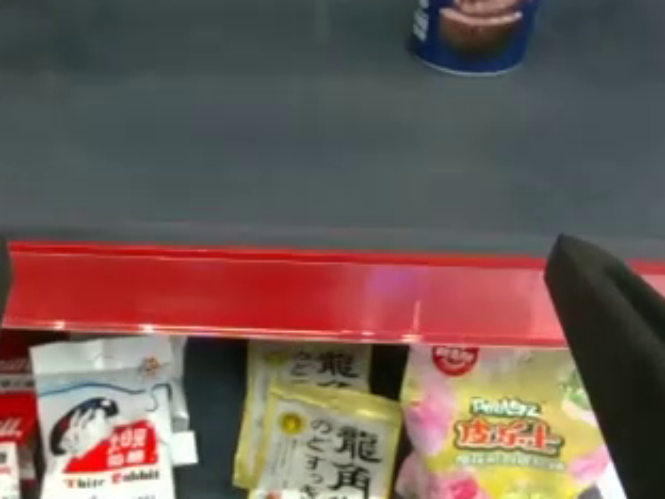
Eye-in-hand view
Question: the spot at pixel <374, 303> or the spot at pixel <69, 350> nearer to camera
Answer: the spot at pixel <374, 303>

Question: Note to self: check how much farther the spot at pixel <333, 438> is from the camera than the spot at pixel <367, 103>. [inches]
Answer: 11.6 inches

Question: Looking at this photo, what's the depth of the spot at pixel <478, 423>, in inches?
Answer: 22.7 inches

